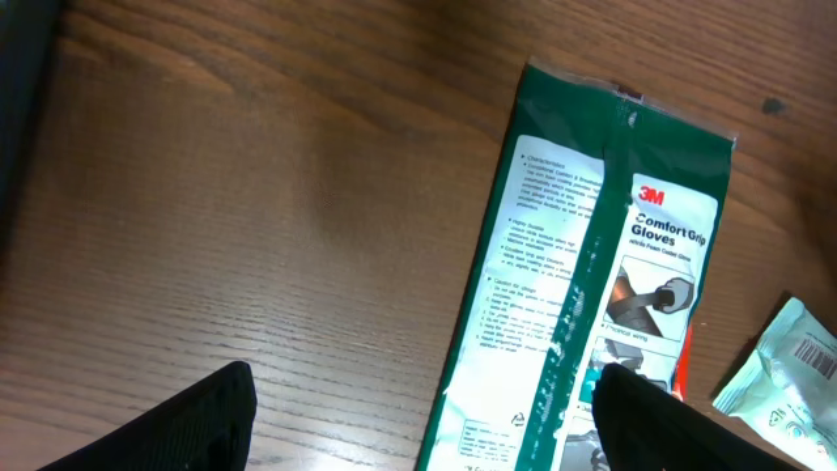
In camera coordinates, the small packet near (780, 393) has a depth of 26.9 centimeters.
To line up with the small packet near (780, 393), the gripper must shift right.
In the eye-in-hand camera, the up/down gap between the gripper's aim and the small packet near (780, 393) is 13.7 centimeters down.
